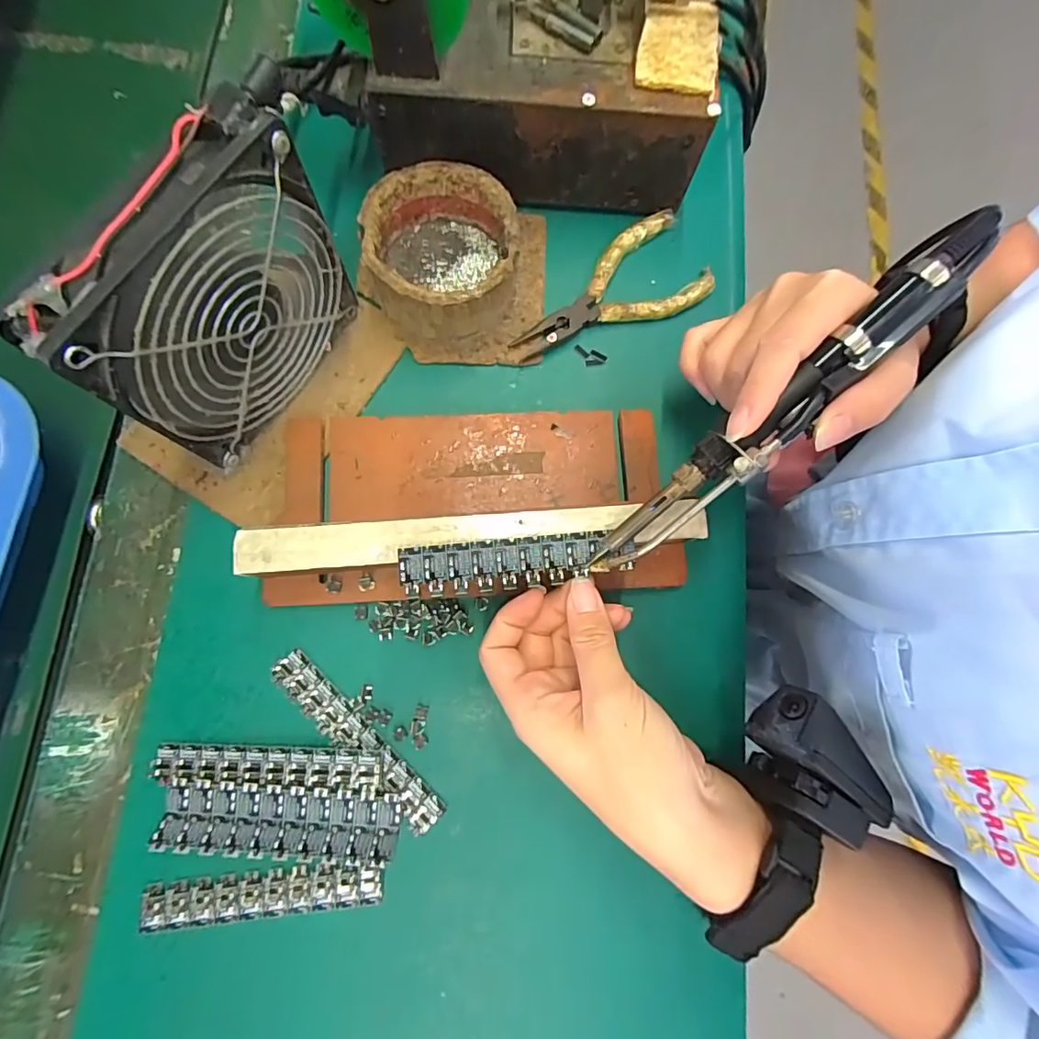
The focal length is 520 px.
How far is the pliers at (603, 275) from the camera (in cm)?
30.9
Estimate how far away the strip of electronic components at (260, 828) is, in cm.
24.4
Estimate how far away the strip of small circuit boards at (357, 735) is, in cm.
25.5
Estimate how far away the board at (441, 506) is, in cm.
26.5
